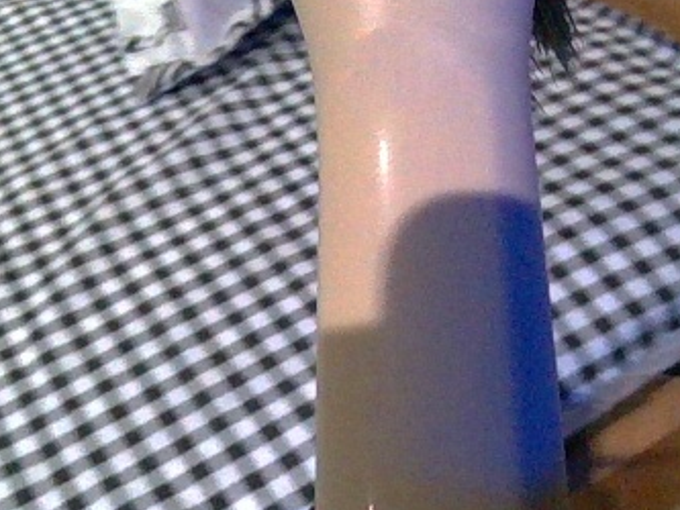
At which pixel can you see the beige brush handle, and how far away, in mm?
(427, 256), 79 mm

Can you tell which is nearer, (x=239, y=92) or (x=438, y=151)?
(x=438, y=151)

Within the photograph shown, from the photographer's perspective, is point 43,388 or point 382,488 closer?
point 382,488

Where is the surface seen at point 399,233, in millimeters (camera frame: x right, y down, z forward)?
(6, -2, 81)

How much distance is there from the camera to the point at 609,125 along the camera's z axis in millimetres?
497

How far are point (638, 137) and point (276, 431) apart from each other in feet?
0.904

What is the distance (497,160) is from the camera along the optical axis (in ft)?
0.280

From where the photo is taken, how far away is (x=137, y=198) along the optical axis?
1.690 feet

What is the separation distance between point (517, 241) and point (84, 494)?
13.03 inches

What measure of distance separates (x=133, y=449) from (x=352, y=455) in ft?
1.077

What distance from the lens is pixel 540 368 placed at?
78 millimetres

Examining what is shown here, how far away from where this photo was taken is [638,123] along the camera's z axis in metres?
0.493

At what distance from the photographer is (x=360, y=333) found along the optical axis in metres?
0.078

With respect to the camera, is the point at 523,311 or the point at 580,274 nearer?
the point at 523,311

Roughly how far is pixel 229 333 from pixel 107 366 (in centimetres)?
6.6

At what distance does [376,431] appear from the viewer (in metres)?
0.073

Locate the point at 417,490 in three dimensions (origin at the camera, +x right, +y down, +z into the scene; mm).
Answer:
(7, 21, 69)

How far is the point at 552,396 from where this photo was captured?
0.257ft
